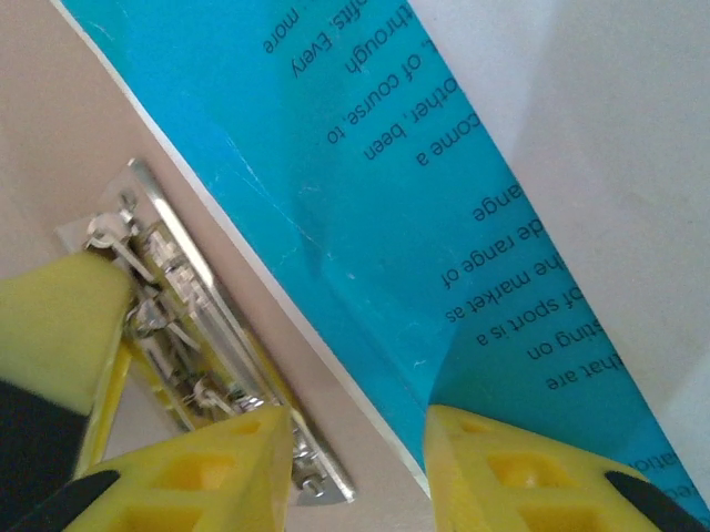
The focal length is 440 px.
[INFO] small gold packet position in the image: not in view
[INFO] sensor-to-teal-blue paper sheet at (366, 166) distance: 7.6 cm
